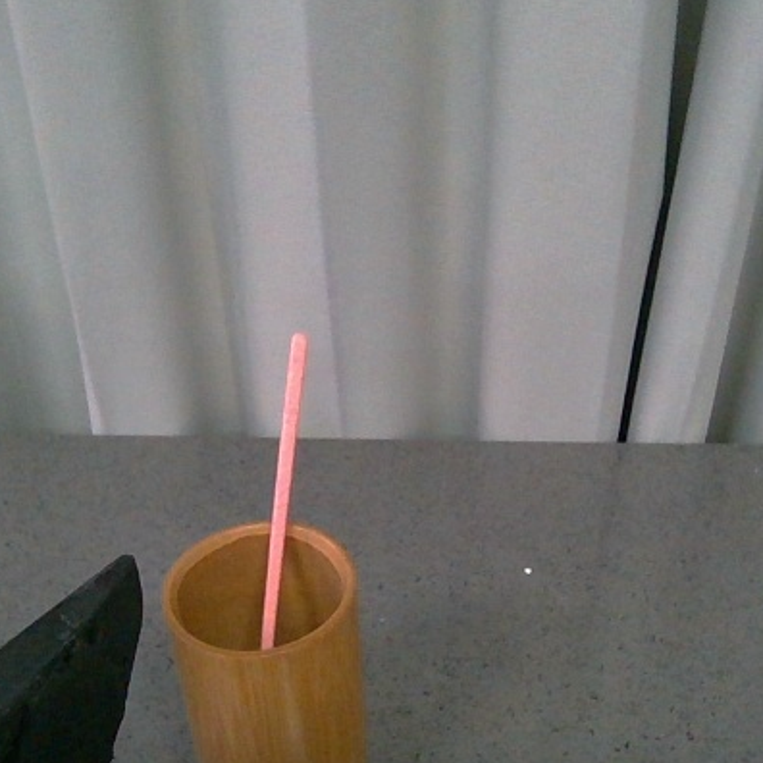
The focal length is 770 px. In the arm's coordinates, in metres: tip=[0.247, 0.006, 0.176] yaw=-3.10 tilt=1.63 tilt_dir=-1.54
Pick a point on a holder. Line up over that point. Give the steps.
Holder: at (266, 725)
Going straight down, the gripper lands: below the image
Offset right in the image: about -0.056 m
Offset up in the image: about 0.134 m
Image right, in the arm's axes = (cos(yaw), sin(yaw)) = (cos(-3.10), sin(-3.10)) = (-0.999, -0.042)
Image up, in the arm's axes = (-sin(yaw), cos(yaw)) = (0.042, -0.999)
Move = offset right * image right + offset up * image up = -0.056 * (-0.999, -0.042) + 0.134 * (0.042, -0.999) = (0.062, -0.132) m
Goal = tip + move = (0.247, 0.006) + (0.062, -0.132) = (0.309, -0.126) m
Distance to move = sqrt(0.062^2 + (-0.132)^2) = 0.146 m
Lined up before the move (within 0.02 m)? 0.146 >= 0.02, so no
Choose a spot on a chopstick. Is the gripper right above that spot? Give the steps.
Chopstick: at (278, 496)
Going straight down, the gripper lands: below the image
Offset right in the image: about -0.055 m
Offset up in the image: about 0.210 m
Image right, in the arm's axes = (cos(yaw), sin(yaw)) = (cos(-3.10), sin(-3.10)) = (-0.999, -0.042)
Image up, in the arm's axes = (-sin(yaw), cos(yaw)) = (0.042, -0.999)
Move = offset right * image right + offset up * image up = -0.055 * (-0.999, -0.042) + 0.210 * (0.042, -0.999) = (0.064, -0.207) m
Goal = tip + move = (0.247, 0.006) + (0.064, -0.207) = (0.311, -0.201) m
Distance to move = sqrt(0.064^2 + (-0.207)^2) = 0.217 m
Lined up (within 0.02 m)? 0.217 >= 0.02, so no
